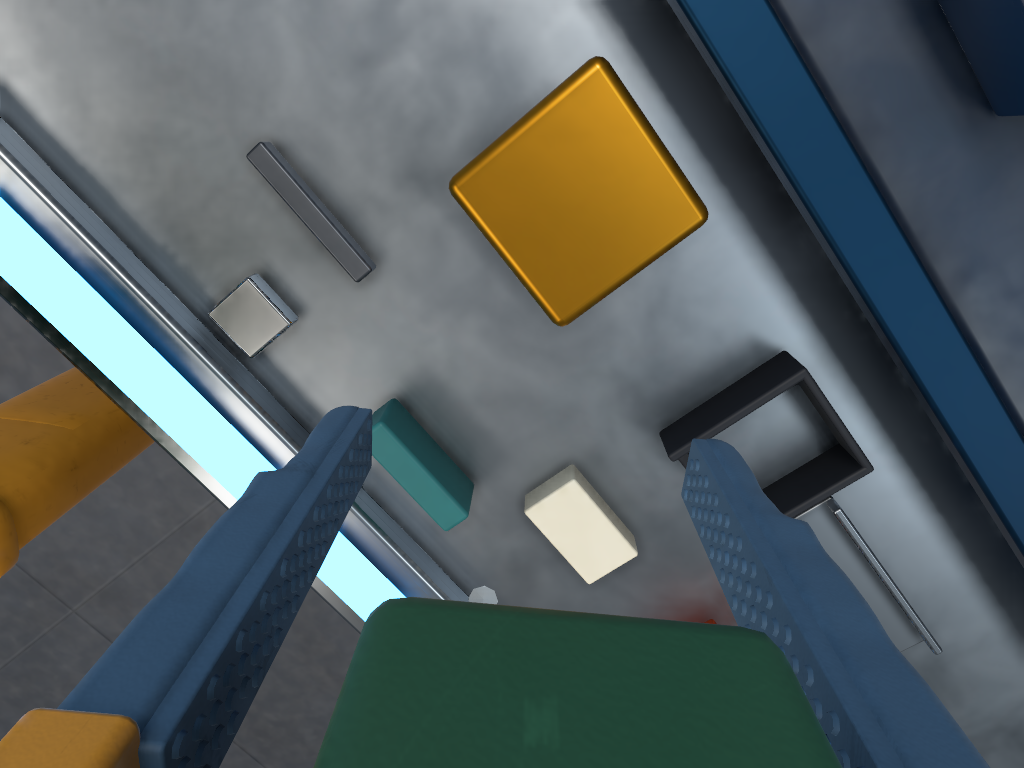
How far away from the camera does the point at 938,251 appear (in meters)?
0.318

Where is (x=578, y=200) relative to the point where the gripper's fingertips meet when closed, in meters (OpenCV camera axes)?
(0.026, -0.102, 0.129)

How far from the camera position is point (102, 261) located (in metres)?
0.357

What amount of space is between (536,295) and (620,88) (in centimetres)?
9.8

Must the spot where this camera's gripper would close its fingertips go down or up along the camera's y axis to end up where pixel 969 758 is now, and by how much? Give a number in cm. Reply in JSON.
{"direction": "down", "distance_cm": 2.7}

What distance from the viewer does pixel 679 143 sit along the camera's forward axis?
347 mm

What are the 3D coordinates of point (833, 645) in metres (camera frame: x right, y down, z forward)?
(0.047, 0.038, 0.095)

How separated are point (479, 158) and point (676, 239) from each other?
3.86 inches

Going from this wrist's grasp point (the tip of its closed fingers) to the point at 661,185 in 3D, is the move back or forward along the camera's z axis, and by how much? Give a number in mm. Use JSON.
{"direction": "forward", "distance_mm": 125}

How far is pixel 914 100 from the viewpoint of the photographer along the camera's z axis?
0.295m

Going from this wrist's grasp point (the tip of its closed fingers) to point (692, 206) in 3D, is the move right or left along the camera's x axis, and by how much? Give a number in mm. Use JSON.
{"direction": "right", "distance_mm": 78}

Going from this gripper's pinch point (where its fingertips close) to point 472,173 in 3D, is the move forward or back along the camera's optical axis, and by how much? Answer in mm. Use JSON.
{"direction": "forward", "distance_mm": 127}

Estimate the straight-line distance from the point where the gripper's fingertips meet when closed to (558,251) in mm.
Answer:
160

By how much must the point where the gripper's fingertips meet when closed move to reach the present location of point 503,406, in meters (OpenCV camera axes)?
(-0.010, -0.004, 0.238)

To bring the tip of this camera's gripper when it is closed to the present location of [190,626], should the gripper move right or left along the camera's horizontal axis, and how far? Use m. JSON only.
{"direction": "left", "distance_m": 0.047}

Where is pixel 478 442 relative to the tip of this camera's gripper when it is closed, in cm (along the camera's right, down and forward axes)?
(-2.6, 2.0, 24.8)

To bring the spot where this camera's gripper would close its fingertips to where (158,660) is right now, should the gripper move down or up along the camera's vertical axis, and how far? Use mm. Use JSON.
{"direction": "down", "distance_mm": 17}

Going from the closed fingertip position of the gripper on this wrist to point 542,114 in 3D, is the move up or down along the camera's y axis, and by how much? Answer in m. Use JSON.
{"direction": "up", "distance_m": 0.136}

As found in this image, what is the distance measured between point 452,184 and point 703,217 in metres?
0.116

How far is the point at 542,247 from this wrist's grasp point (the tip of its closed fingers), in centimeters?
16.0
